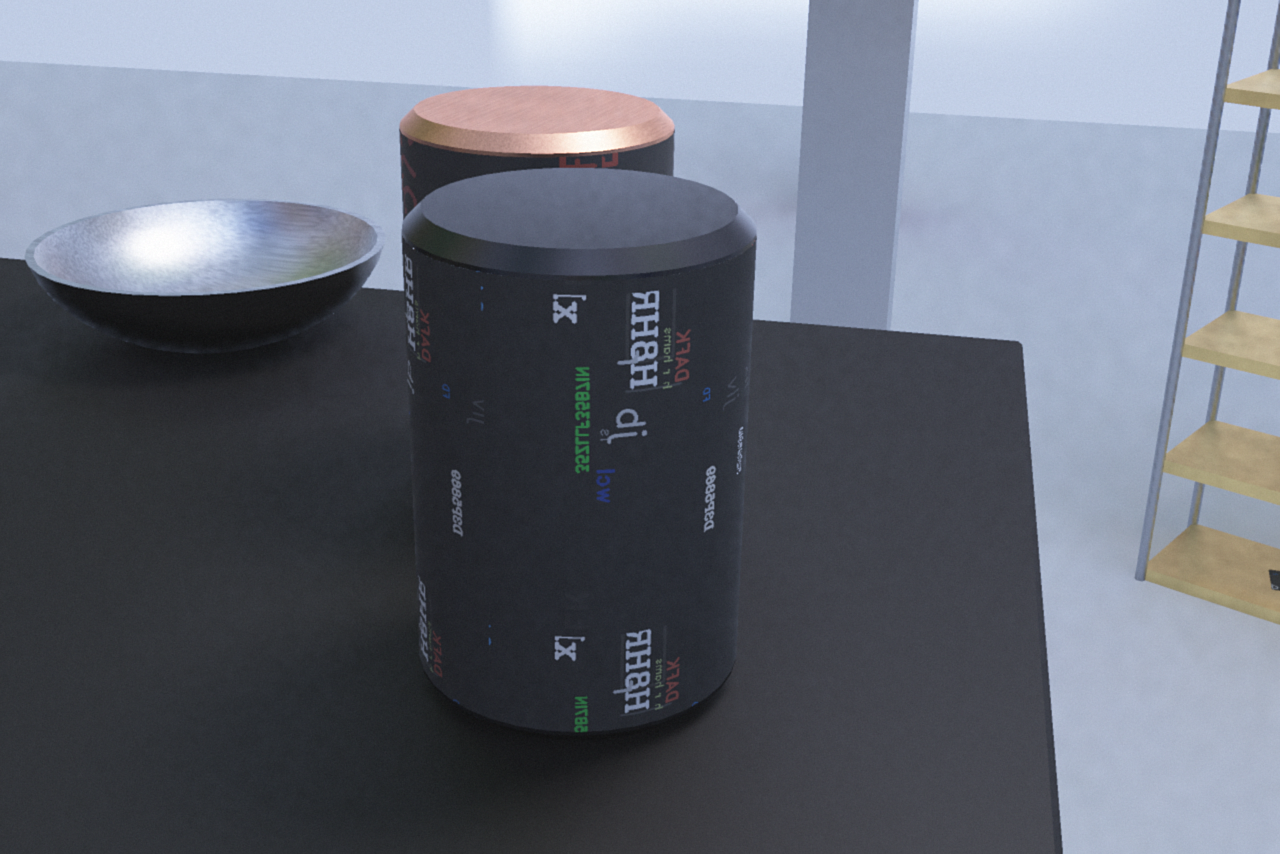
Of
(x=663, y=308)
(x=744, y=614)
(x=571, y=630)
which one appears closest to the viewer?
(x=663, y=308)

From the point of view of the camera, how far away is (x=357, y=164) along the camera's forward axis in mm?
3897

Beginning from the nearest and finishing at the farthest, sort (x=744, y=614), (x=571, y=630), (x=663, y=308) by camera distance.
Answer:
(x=663, y=308), (x=571, y=630), (x=744, y=614)

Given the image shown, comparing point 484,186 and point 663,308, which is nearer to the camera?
point 663,308

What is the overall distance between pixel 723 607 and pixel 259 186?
351.6 centimetres

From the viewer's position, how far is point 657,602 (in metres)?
0.32

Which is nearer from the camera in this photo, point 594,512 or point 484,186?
point 594,512

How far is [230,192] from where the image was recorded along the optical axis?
361.3 centimetres

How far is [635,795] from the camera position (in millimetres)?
314

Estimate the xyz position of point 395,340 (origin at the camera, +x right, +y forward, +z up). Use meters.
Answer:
(-0.090, 0.565, 0.032)

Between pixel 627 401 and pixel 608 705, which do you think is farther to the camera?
pixel 608 705

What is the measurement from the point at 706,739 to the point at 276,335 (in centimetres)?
26.9

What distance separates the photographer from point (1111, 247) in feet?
10.87

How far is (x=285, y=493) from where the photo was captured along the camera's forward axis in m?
0.44

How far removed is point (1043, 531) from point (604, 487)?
5.974 ft

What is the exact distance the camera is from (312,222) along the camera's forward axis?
2.009 ft

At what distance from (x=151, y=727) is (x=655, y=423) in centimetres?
13.1

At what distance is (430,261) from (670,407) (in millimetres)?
55

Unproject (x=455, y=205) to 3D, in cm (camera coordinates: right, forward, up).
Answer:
(-3.8, 31.7, 4.6)

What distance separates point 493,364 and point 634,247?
0.04 m

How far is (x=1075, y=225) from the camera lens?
3.48 m

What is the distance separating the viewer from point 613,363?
29.4 cm

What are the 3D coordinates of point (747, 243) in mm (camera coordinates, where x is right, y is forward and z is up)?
(22, 309, 37)
